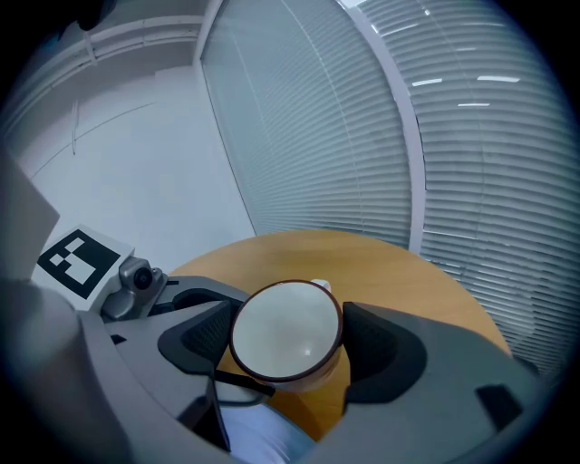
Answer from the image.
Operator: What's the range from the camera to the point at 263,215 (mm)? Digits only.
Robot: 871
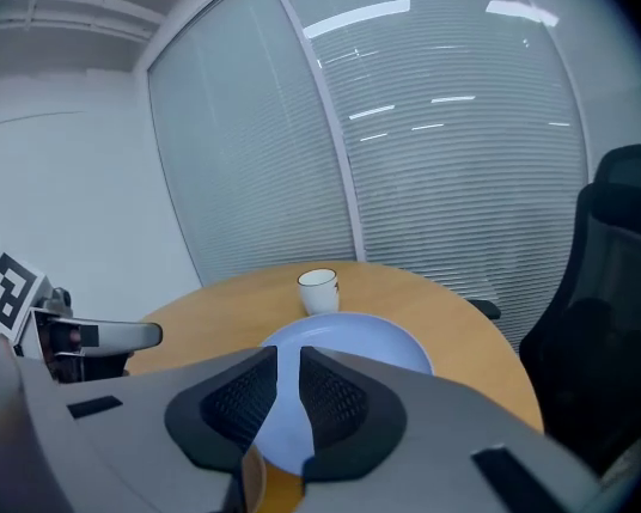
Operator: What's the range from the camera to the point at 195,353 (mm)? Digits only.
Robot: 291
